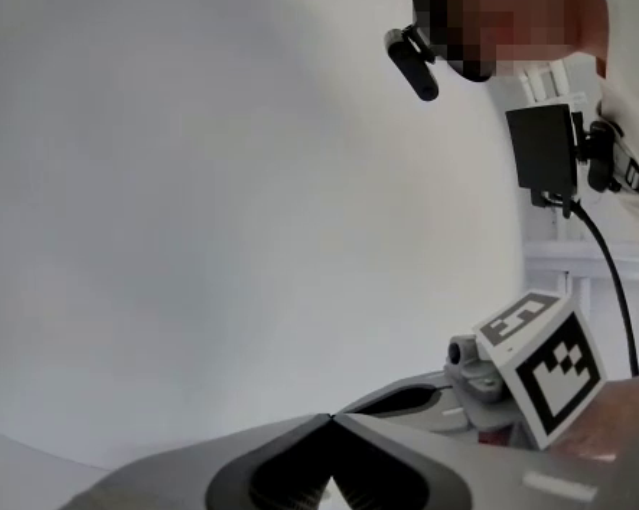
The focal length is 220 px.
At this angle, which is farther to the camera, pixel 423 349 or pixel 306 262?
pixel 423 349

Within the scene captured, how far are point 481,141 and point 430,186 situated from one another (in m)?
0.71

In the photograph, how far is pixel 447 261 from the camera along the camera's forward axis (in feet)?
2.16

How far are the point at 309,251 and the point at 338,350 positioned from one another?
0.19 metres

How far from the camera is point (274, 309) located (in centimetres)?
32.0

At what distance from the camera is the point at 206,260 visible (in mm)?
263

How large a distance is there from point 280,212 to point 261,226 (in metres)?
0.04

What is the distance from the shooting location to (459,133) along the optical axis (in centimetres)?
79.3

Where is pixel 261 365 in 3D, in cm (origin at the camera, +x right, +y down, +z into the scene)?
(-8.7, 16.1, 28.7)

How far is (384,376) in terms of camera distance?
0.44 metres

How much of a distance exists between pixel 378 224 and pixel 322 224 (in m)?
0.15

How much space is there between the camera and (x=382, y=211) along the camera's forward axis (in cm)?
49.0

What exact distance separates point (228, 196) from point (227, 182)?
0.83 inches

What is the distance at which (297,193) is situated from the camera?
0.37 m

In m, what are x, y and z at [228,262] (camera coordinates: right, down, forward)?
(-0.122, 0.008, 0.281)

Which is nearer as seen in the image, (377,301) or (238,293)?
(238,293)

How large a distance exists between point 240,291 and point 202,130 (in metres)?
0.24

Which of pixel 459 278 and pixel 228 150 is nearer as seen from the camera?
pixel 228 150

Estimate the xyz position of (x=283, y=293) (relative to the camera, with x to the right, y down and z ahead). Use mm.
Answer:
(-57, 59, 333)

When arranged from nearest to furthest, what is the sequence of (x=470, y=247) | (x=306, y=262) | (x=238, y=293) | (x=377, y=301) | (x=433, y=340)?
1. (x=238, y=293)
2. (x=306, y=262)
3. (x=377, y=301)
4. (x=433, y=340)
5. (x=470, y=247)

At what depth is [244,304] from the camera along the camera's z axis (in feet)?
0.94

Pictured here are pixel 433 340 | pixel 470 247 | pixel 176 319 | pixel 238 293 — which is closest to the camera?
pixel 176 319

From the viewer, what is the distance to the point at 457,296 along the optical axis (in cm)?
70.0
